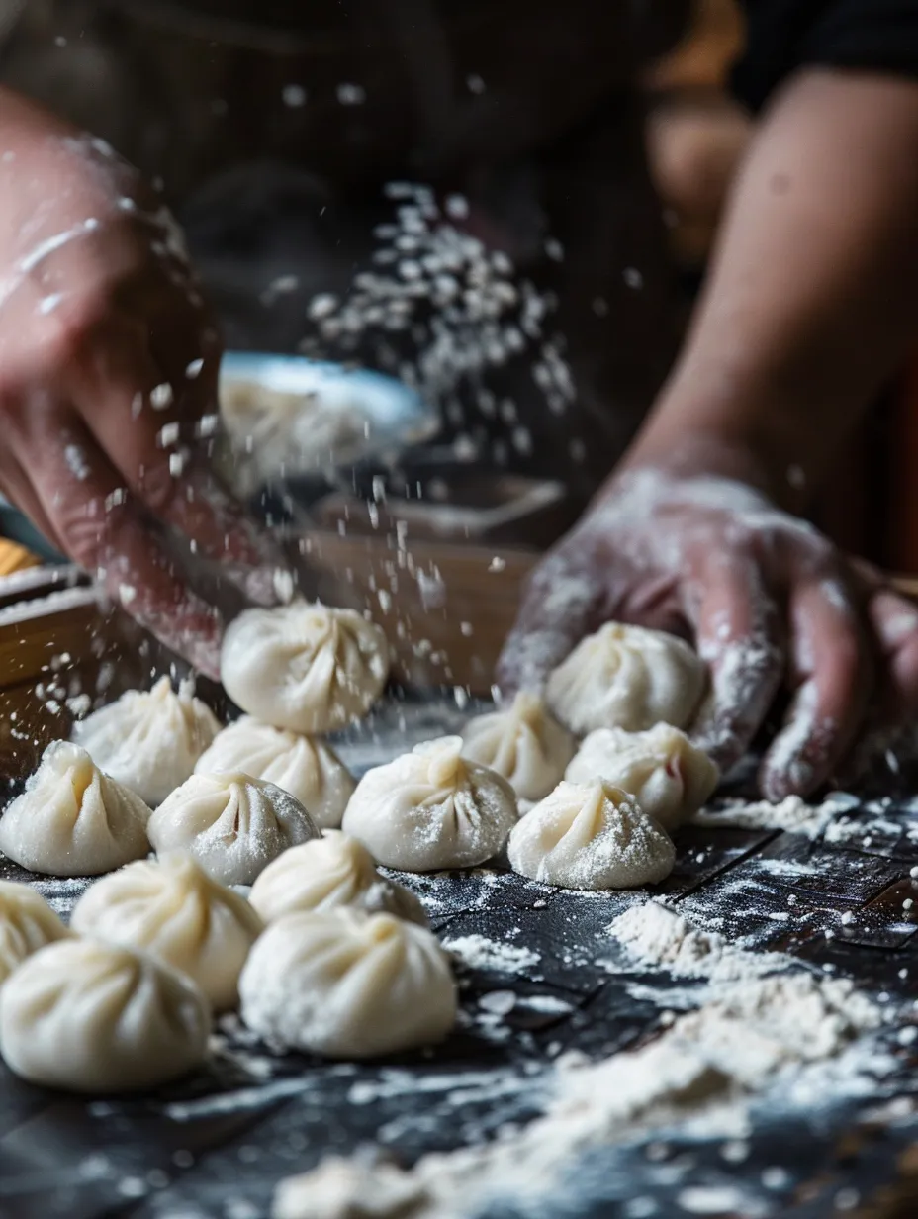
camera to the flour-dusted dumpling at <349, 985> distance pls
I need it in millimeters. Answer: 482 mm
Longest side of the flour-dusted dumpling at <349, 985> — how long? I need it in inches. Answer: 1.9 in
